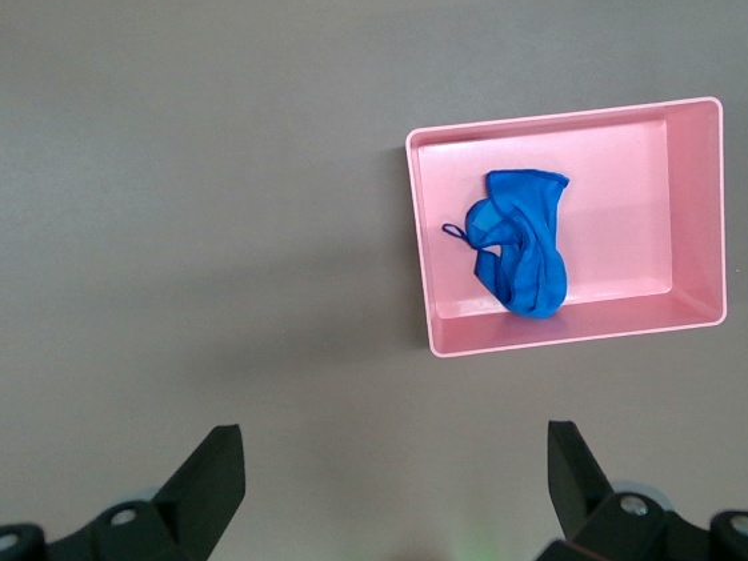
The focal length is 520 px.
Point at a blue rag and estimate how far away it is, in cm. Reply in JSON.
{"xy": [514, 221], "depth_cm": 59.9}
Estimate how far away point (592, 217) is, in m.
0.630
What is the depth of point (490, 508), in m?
0.695
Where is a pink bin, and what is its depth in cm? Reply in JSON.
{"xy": [642, 241], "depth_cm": 63.6}
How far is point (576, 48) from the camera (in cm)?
59.7
